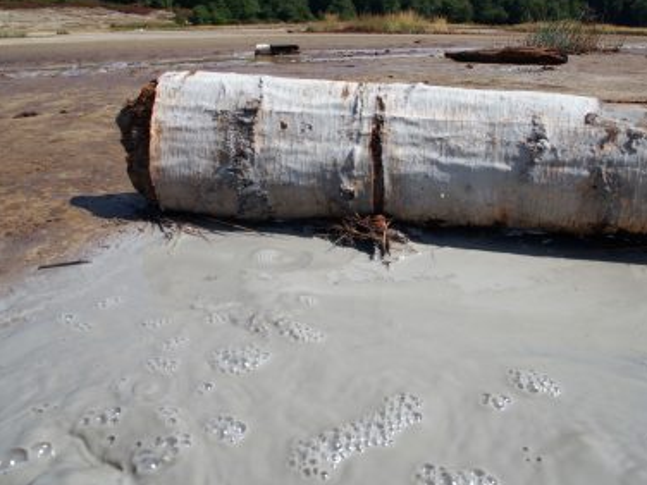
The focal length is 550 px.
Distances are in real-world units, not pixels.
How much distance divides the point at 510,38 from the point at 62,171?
67.3 ft

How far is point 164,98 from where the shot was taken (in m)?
3.29

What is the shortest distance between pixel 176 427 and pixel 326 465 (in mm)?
528

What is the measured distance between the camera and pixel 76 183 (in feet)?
14.2

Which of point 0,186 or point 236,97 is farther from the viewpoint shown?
point 0,186

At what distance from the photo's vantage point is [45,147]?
5403mm

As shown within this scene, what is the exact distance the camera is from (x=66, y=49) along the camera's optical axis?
16.6m

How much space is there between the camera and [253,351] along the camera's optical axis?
2214 millimetres

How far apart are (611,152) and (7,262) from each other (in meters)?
3.25

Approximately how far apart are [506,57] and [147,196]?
986 centimetres

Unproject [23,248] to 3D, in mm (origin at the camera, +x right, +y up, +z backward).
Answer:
(-1699, -37, -3246)

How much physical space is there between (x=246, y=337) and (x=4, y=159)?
383cm

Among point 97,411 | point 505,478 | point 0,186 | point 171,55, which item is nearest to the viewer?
point 505,478

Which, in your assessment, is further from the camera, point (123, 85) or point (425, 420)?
point (123, 85)

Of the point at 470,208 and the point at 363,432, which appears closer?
the point at 363,432

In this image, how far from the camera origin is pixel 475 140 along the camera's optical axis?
9.62 feet

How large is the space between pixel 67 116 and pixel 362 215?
5080 millimetres

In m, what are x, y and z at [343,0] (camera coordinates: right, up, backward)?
(1.72, 19.60, -44.81)

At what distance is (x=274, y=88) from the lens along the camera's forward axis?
10.6 feet

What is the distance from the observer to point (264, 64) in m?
12.7

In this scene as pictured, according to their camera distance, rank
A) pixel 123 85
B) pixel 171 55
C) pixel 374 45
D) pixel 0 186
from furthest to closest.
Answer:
pixel 374 45, pixel 171 55, pixel 123 85, pixel 0 186

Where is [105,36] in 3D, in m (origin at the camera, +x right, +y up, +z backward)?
(-8.57, 8.16, -22.57)

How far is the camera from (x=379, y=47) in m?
17.2
